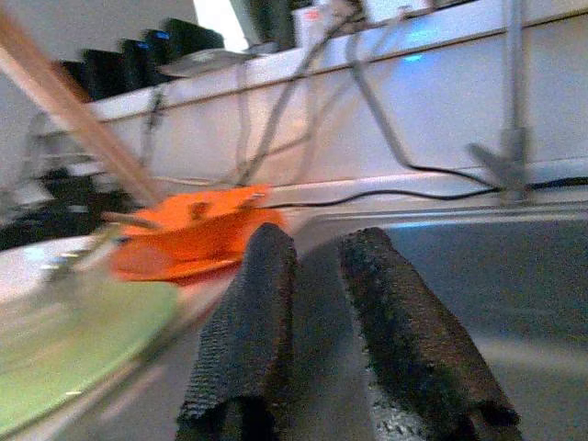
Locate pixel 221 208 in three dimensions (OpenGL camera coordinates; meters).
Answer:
(-0.095, 0.010, -0.499)

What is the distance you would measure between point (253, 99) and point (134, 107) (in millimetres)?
246

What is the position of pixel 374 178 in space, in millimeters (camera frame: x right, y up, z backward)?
(121, 55, -540)

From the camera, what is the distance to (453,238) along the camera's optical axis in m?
0.427

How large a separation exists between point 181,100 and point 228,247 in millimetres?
316

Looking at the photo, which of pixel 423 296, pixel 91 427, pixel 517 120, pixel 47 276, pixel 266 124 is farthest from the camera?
pixel 266 124

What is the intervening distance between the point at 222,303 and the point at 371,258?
0.034 m

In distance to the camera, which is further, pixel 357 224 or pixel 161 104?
pixel 161 104

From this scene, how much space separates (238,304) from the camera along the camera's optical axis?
67 mm

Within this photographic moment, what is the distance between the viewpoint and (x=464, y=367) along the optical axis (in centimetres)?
5.8

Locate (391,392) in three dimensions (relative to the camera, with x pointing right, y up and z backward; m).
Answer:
(0.018, -0.031, -0.064)

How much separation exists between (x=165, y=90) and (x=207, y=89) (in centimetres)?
7.8

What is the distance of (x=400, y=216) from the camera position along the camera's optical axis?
1.540 feet

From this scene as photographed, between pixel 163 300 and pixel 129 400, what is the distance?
100 mm

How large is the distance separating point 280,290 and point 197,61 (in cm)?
53.7

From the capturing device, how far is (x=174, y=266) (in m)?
0.408

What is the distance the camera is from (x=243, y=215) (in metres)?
0.423

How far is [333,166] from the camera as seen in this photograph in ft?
1.842

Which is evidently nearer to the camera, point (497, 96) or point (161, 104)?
point (497, 96)

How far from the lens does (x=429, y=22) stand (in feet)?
1.432

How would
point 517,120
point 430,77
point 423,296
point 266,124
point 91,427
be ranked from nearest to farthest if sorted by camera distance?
point 423,296, point 91,427, point 517,120, point 430,77, point 266,124

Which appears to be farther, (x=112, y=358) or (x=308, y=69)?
(x=308, y=69)

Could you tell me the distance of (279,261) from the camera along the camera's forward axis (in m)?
0.081
